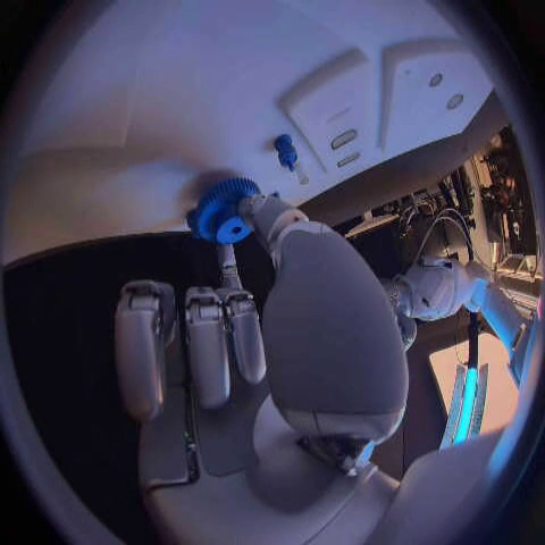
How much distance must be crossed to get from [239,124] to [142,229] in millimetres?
135

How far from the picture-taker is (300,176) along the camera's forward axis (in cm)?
13.3

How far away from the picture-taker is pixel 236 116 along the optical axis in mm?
69

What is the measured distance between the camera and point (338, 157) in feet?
0.406

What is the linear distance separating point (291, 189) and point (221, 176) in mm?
99

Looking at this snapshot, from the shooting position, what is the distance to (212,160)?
96mm

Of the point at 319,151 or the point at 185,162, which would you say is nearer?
the point at 185,162

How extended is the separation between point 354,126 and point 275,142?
6.4 centimetres

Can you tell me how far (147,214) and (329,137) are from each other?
166 millimetres

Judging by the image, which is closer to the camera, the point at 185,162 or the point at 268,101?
the point at 268,101

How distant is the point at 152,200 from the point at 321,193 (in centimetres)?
23.0

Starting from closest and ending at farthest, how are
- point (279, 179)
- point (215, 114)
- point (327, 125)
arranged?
1. point (215, 114)
2. point (327, 125)
3. point (279, 179)

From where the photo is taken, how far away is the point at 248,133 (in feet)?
0.277

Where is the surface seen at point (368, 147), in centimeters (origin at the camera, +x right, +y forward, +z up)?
(10.1, 11.7, 10.1)

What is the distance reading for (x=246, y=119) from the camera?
7.4 cm

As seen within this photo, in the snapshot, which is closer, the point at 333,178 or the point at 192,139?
the point at 192,139

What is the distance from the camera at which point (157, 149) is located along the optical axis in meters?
0.064

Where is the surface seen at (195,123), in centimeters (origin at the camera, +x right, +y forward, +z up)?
(-4.0, 6.3, 6.4)

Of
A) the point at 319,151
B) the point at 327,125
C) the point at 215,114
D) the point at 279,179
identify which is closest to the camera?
the point at 215,114

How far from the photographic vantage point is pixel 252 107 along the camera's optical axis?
67 mm

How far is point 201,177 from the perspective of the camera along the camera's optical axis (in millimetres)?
108

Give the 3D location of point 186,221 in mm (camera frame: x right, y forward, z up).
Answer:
(-98, 164, 47)

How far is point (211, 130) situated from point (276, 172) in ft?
0.261
